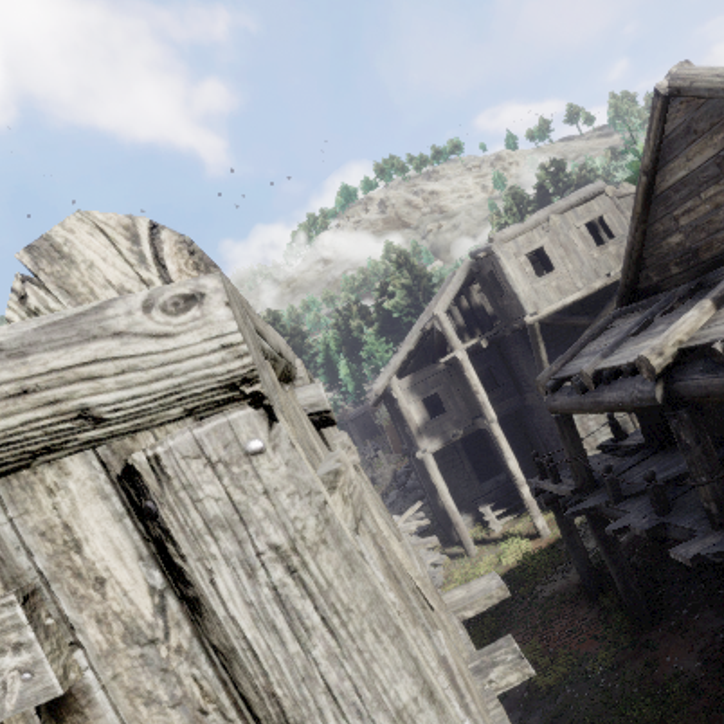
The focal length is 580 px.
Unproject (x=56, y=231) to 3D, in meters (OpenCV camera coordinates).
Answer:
(-0.79, -0.34, 1.53)

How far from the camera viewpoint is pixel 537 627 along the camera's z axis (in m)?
15.3

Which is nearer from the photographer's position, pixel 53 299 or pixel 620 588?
pixel 53 299

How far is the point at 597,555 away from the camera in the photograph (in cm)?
1663

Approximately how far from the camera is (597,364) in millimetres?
10162

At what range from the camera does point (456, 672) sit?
2.62 meters

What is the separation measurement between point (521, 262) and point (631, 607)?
1124cm

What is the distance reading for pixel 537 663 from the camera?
13.8 m

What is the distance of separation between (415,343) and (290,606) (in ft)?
74.0

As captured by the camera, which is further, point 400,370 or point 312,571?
point 400,370

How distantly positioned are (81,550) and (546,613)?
16.8m

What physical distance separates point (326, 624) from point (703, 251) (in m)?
10.6

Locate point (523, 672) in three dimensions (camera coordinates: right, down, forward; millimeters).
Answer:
(1192, 2288, 4150)

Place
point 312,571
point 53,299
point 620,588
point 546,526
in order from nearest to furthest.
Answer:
point 312,571, point 53,299, point 620,588, point 546,526

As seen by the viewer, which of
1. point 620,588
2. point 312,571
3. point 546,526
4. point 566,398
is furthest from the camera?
point 546,526

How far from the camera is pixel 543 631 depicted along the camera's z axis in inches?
583

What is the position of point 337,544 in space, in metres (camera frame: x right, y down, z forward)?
(-0.06, 0.43, 1.36)

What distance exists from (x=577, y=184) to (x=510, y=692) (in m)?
68.2

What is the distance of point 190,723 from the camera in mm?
1282

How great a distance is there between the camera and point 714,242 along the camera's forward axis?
30.7 feet

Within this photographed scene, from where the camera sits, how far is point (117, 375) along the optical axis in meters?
1.31

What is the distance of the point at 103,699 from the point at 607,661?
13271 mm

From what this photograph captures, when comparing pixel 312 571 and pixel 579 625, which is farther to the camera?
pixel 579 625
